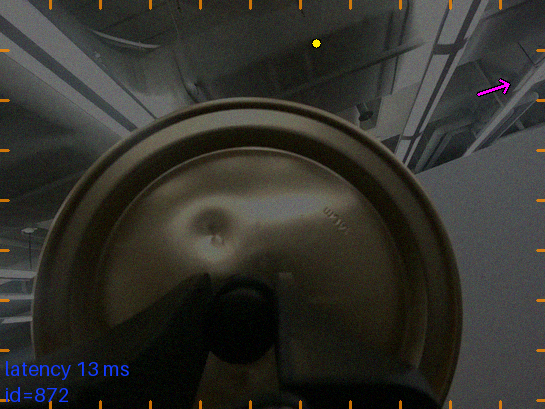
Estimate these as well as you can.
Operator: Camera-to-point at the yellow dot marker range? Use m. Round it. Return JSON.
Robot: {"answer_m": 2.0}
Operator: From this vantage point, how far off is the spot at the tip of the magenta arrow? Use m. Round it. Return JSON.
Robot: {"answer_m": 3.9}
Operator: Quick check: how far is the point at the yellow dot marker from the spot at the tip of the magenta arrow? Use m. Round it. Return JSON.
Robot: {"answer_m": 3.2}
